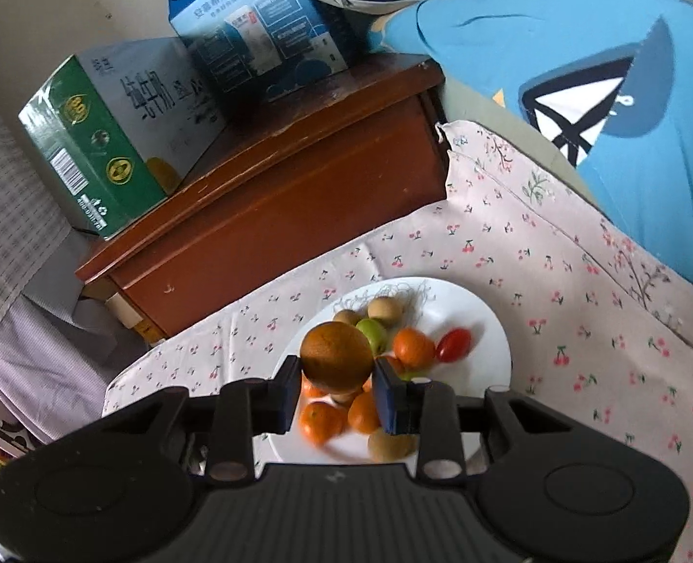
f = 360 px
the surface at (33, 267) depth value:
18.6in
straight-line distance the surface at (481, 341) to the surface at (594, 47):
8.5in
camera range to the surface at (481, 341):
10.3in
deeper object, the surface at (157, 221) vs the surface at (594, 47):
The surface at (157, 221)
